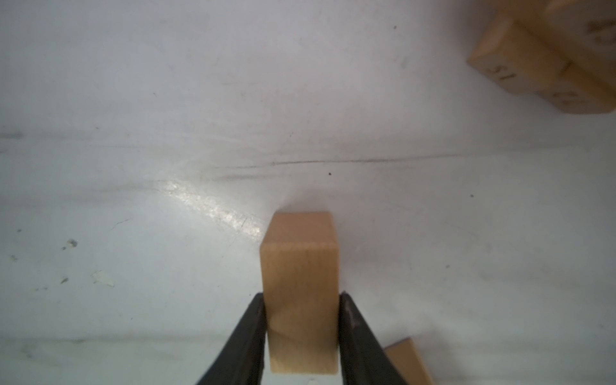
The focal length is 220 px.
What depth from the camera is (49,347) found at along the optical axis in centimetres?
13.7

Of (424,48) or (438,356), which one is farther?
(438,356)

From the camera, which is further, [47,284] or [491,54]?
[47,284]

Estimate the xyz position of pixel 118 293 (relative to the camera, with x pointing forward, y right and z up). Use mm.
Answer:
(124, -105, -60)

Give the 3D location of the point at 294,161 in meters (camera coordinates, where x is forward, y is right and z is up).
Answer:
(0.101, -0.003, 0.009)

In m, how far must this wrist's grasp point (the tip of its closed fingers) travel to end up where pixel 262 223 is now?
0.039

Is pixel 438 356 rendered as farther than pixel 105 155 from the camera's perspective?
Yes

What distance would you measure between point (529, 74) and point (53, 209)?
0.718ft

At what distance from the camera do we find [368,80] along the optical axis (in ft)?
0.296

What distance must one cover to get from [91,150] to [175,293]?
8.1 centimetres

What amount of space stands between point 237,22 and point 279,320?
11.2 cm

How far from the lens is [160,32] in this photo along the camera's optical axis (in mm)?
89

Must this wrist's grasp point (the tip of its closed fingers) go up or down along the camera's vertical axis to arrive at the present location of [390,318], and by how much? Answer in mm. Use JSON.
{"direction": "down", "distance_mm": 20}

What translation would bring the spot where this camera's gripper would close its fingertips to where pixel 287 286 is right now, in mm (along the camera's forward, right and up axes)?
(-13, -4, 14)

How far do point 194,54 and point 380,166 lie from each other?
0.093 meters

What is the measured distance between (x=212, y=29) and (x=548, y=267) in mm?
189

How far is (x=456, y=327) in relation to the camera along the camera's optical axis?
0.119m

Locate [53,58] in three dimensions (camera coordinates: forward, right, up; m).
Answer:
(0.094, -0.108, 0.051)

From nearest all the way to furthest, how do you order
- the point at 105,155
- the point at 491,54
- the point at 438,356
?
the point at 491,54, the point at 105,155, the point at 438,356

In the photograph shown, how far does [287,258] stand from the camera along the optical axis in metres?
0.079

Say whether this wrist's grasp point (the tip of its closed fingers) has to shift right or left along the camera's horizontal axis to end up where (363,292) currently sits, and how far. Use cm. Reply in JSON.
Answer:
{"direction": "right", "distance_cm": 3.5}

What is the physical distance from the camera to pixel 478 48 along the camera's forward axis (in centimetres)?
8.3

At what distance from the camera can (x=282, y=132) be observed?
0.097 m

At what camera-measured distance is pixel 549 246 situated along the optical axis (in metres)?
0.105

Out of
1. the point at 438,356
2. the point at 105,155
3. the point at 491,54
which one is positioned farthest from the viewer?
the point at 438,356

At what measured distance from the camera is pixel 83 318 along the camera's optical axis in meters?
0.130

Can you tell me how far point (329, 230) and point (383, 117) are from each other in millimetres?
51
